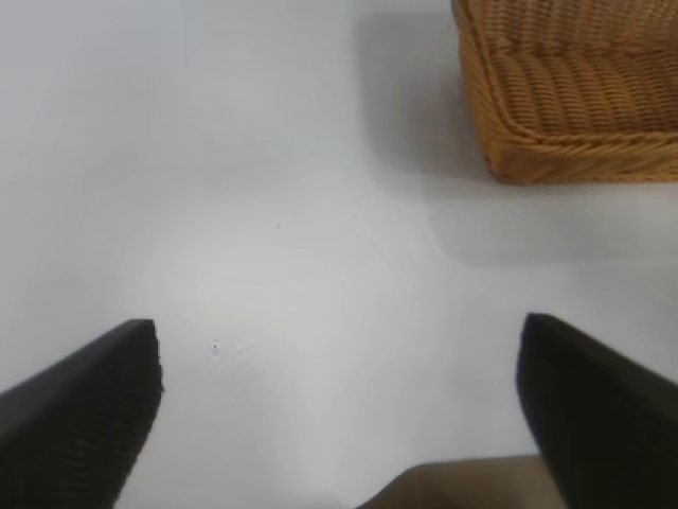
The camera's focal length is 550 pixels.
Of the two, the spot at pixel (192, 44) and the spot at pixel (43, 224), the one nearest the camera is the spot at pixel (43, 224).
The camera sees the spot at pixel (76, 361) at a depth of 9.7 cm.
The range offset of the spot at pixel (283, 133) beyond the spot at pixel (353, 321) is 7.0 cm.
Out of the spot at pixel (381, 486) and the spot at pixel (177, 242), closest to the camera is the spot at pixel (381, 486).
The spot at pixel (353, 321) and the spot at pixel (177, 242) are 13.7 cm apart.
